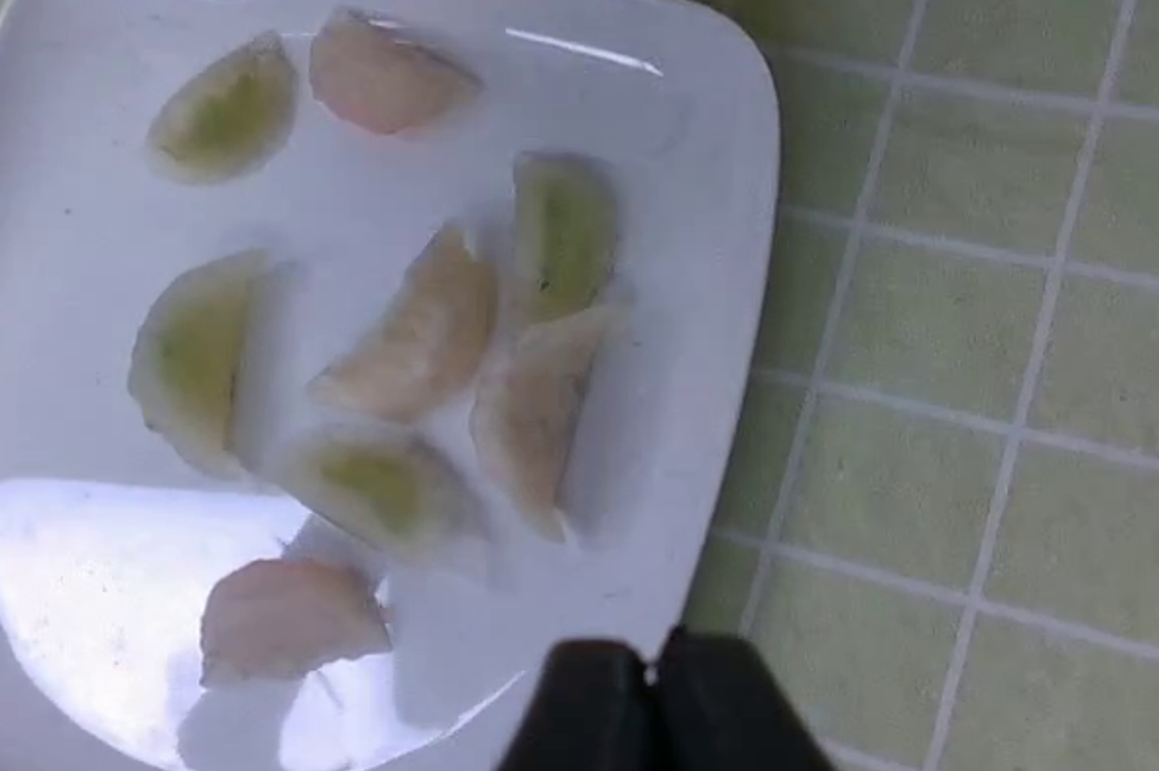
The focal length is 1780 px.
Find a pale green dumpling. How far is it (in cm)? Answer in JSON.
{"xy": [215, 132], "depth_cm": 47.4}
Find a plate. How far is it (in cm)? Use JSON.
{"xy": [24, 545], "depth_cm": 46.6}
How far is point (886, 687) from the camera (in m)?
0.39
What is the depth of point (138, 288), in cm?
47.7
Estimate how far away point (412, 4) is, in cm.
46.8
